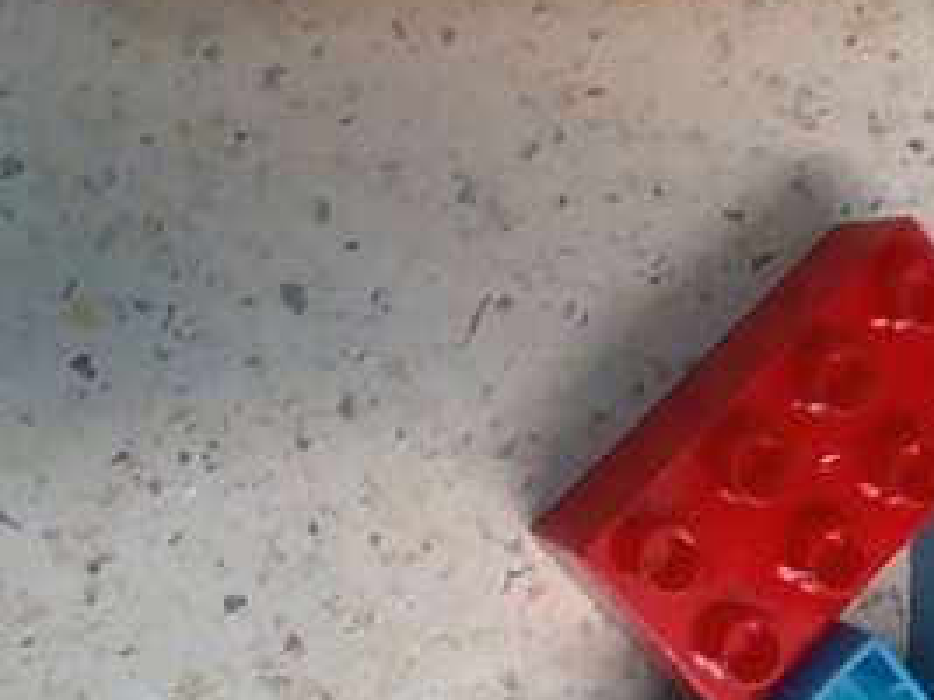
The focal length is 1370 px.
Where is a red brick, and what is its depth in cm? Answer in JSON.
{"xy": [792, 467], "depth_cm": 17.0}
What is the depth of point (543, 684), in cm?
18.4
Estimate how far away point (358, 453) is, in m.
0.179
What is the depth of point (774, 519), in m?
0.173
